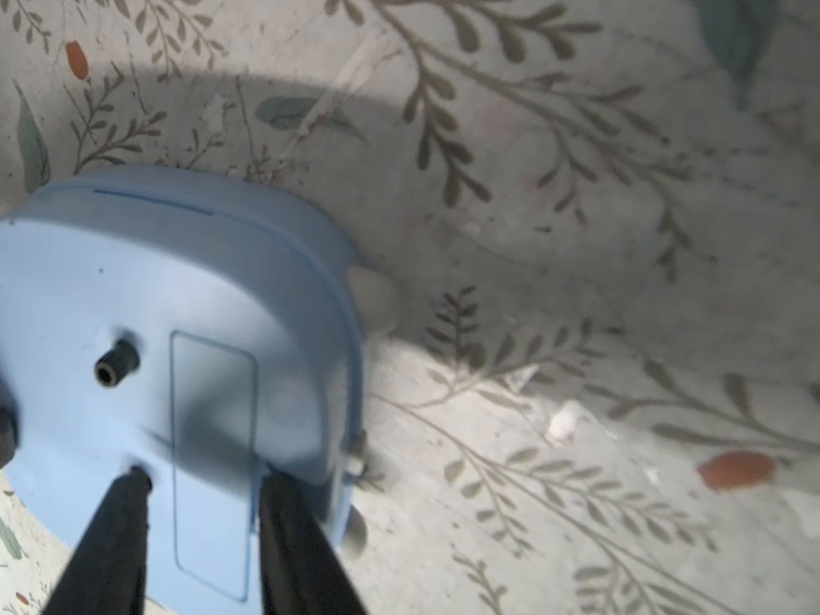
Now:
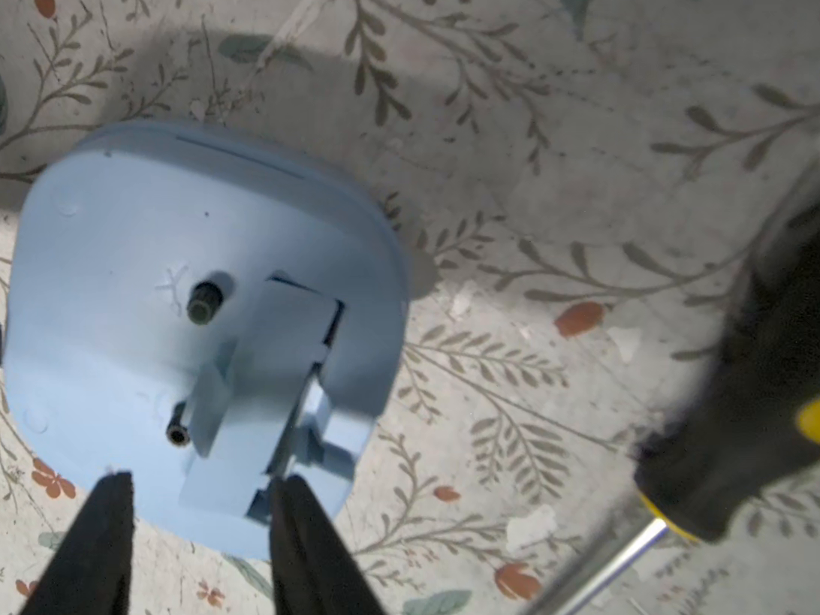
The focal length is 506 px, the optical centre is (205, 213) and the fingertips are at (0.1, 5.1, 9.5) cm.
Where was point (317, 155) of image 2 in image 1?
[370, 236]
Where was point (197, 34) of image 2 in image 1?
[231, 96]
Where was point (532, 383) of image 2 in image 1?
[663, 537]
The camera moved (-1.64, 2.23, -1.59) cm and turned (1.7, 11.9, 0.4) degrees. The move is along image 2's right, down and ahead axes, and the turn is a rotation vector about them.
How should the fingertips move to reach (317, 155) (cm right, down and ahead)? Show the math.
Match in image 1: (370, 236)
Lens distortion: small
Without the rotation = (370, 236) rotated by (-1.7, -11.9, -0.4) degrees = (260, 249)
Disparity in y = 249 - 155 = 94 px
Pixels from centre = 249 - 213 = 36 px
Depth = (focal length × move down - pixels from centre × move ahead) / disparity = (506 × 2.23 - 36 × (-1.59)) / 94 = (1128.38 - (-57.24)) / 94 = 1185.62 / 94 = 12.6 cm
Right of the camera = (x - centre x) × depth / focal length = (317 - 205) × 12.6 / 506 = 2.8 cm
Down from the camera = (y - centre y) × depth / focal length = (155 - 213) × 12.6 / 506 = -1.4 cm
From the fingertips = (right, down, depth) - fingertips = (2.8, -1.4, 12.6) - (0.1, 5.1, 9.5) = (2.7, -6.5, 3.1) cm
Is that point where the fingertips would close? no
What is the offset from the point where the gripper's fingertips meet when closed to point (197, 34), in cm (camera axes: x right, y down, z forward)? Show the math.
Match in image 1: (231, 96)
Lens distortion: small
Without the rotation = (231, 96) rotated by (-1.7, -11.9, -0.4) degrees = (125, 111)
Disparity in y = 111 - 34 = 77 px
Pixels from centre = 111 - 213 = -102 px
Depth = (focal length × move down - pixels from centre × move ahead) / disparity = (506 × 2.23 - (-102) × (-1.59)) / 77 = (1128.38 - 162.18) / 77 = 966.2 / 77 = 12.5 cm
Right of the camera ≈ -0.2 cm
Down from the camera ≈ -4.2 cm
From the fingertips = (right, down, depth) - fingertips = (-0.2, -4.2, 12.5) - (0.1, 5.1, 9.5) = (-0.3, -9.3, 3.0) cm
Is that point where the fingertips would close? no
